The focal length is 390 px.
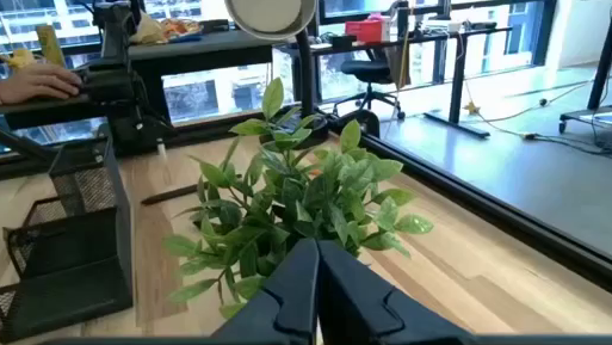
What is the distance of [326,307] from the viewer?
85 millimetres

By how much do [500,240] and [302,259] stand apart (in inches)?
14.42

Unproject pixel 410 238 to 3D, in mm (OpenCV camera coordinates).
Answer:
(109, 69, 406)

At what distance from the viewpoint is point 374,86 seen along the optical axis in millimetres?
3738

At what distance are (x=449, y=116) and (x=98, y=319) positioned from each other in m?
3.472

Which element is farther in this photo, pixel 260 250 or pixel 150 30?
pixel 150 30

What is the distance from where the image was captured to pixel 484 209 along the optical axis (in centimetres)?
43.6

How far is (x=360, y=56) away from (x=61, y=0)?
2.468 meters

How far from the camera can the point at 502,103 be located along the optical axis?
12.413 ft

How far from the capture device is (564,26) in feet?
14.620

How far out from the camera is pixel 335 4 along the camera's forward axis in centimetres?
369.9

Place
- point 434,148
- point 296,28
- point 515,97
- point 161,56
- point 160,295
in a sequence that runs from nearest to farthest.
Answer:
1. point 160,295
2. point 296,28
3. point 161,56
4. point 434,148
5. point 515,97

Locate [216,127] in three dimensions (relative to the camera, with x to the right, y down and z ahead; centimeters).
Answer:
(-18.0, -9.0, 76.6)

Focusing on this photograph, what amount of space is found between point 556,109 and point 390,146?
11.749 feet

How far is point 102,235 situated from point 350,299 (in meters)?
0.443

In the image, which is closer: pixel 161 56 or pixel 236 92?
pixel 161 56

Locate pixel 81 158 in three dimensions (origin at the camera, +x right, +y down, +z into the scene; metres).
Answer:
(-0.265, -0.017, 0.438)

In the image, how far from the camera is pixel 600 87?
311.2 cm

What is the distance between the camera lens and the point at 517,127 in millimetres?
3186

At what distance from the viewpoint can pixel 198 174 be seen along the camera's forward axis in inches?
23.20

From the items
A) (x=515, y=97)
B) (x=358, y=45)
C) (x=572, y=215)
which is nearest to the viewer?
(x=572, y=215)

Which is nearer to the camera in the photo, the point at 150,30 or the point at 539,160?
the point at 150,30

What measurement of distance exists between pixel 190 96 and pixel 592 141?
2.938m
